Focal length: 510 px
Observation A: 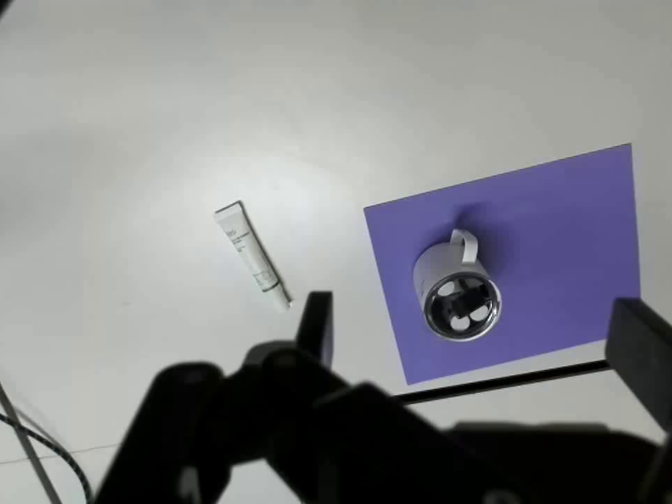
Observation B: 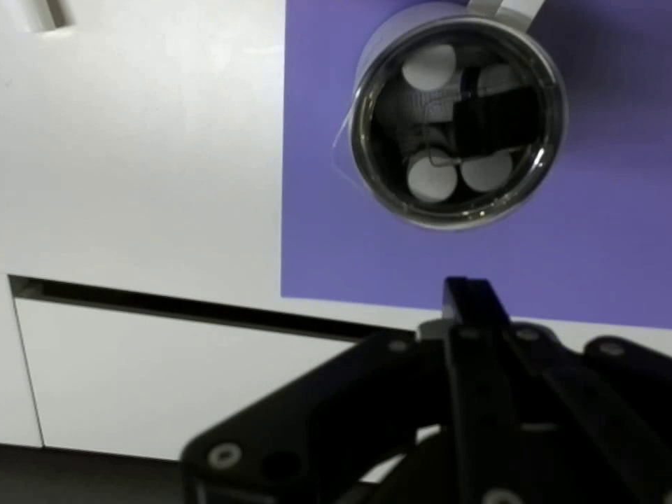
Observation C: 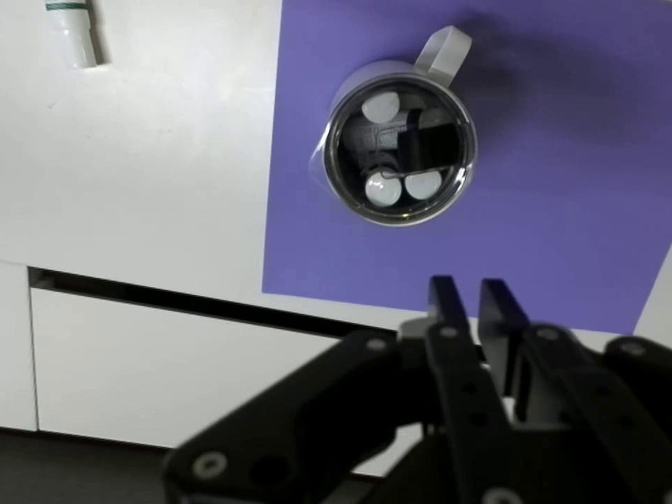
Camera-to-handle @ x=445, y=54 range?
approx. 27cm
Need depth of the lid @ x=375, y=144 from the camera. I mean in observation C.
approx. 29cm
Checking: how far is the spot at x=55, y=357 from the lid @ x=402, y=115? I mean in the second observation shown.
approx. 34cm
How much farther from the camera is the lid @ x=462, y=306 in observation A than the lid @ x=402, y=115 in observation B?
35cm
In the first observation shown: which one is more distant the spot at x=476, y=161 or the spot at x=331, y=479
the spot at x=476, y=161
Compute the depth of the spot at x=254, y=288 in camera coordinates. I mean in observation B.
approx. 36cm
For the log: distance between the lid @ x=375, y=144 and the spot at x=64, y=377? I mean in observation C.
approx. 37cm
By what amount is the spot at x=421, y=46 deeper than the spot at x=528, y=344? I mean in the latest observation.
approx. 23cm
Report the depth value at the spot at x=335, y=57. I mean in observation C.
approx. 35cm
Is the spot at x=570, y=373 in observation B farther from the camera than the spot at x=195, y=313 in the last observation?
no
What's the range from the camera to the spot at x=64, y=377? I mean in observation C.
approx. 48cm
